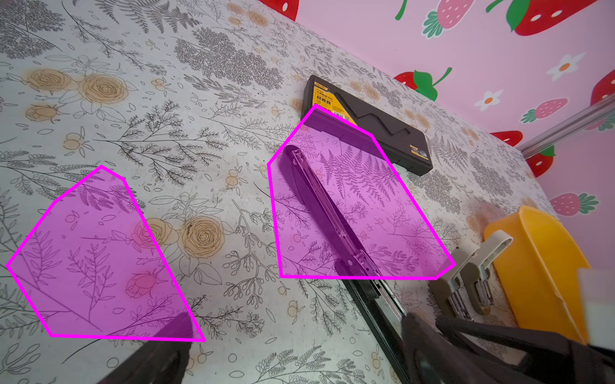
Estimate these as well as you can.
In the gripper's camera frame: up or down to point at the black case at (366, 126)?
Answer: up
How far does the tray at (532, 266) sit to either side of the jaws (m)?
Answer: right by 0.346
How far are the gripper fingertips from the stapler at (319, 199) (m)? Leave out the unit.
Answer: 0.162
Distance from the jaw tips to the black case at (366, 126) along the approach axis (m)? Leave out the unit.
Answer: 0.301
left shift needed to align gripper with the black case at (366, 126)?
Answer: Nope
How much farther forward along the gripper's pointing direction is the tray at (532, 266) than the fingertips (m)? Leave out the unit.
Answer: 0.176
